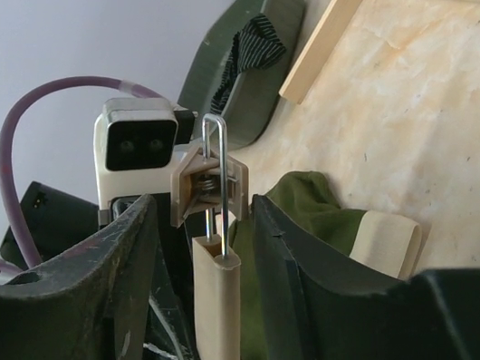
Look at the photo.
Is the cloth at pixel 302,195 within reach for the gripper fingertips if they can only go 100 mm in a straight line? Yes or no?
no
which direction does the cloth at pixel 302,195 need to be dragged to reach the metal hook at pixel 225,203, right or left?
left
The cloth at pixel 302,195 doesn't move, so does the metal hook at pixel 225,203 have to travel farther from the camera or closer to the camera to get to it?
farther
